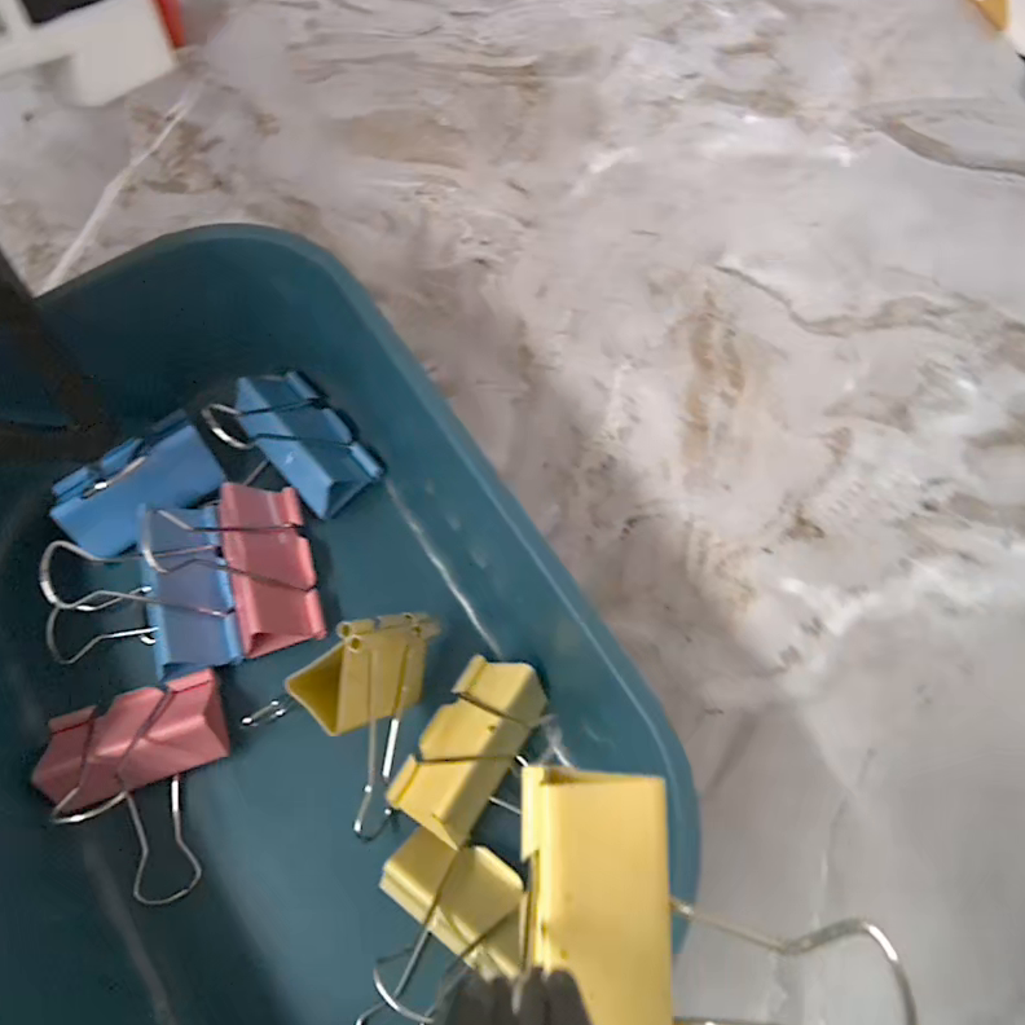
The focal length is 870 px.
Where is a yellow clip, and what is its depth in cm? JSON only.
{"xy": [361, 682], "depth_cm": 23.8}
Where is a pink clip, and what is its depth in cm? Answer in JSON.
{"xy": [275, 597], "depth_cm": 27.6}
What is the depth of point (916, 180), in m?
0.369
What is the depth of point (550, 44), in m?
0.400
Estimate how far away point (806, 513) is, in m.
0.308
